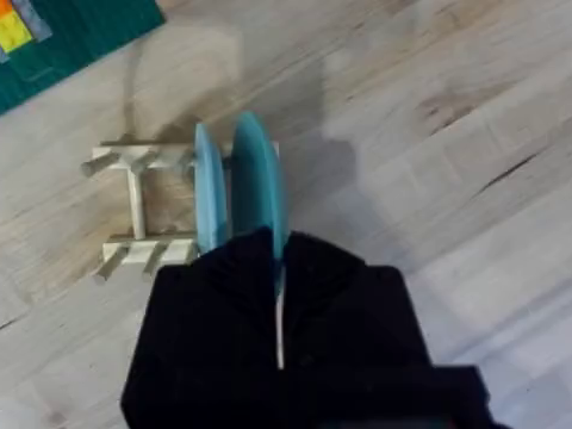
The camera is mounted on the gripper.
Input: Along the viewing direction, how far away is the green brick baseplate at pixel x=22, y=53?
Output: 225 mm
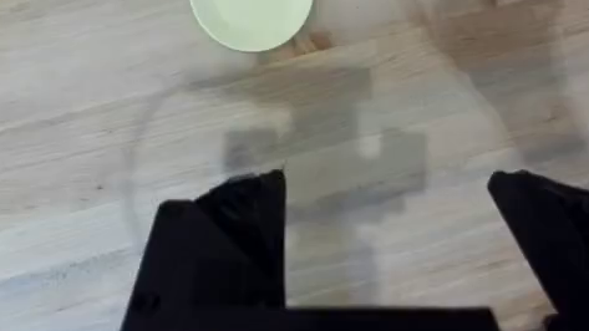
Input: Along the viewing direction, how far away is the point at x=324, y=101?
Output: 437 mm
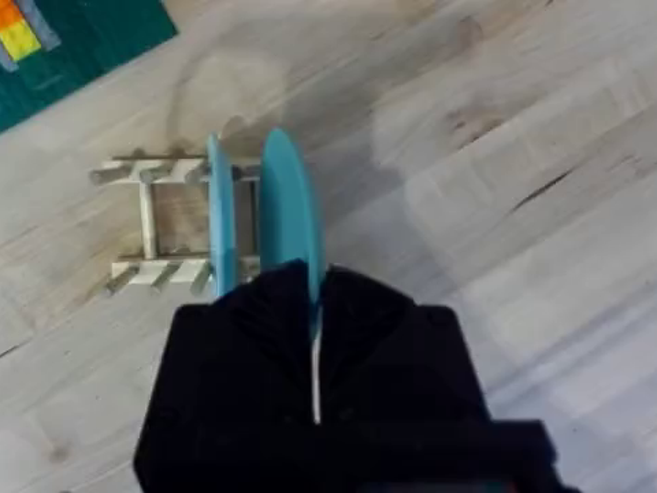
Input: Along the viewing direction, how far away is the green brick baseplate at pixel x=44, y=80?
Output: 261 mm
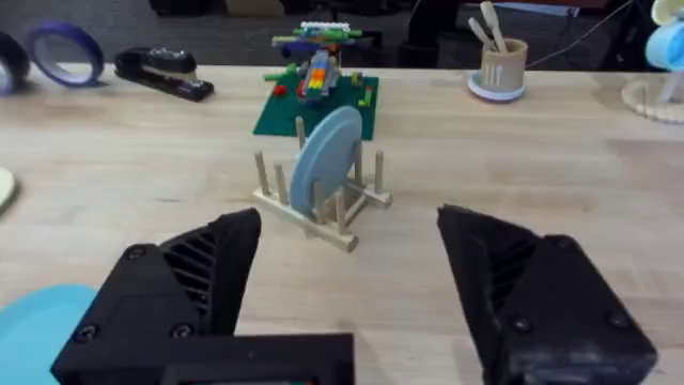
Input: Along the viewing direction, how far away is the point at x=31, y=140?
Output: 529 mm
